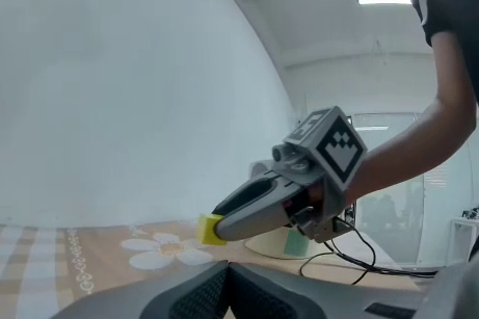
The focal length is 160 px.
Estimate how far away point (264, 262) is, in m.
0.251
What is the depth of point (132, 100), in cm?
38.9
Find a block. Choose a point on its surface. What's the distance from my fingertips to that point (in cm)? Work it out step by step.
Where the fingertips would meet: at (240, 253), depth ≈ 11.0 cm
Block: at (209, 228), depth ≈ 16.8 cm
Forward = object depth − fingertip depth = 16.8 − 11.0 = 5.8 cm
Right of the fingertips ≈ -3.0 cm
Down from the fingertips ≈ -0.1 cm
Straight-line distance = √(forward² + right² + down²) = √(5.8² + (-3.0)² + (-0.1)²) = 6.5 cm
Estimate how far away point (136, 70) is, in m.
0.386
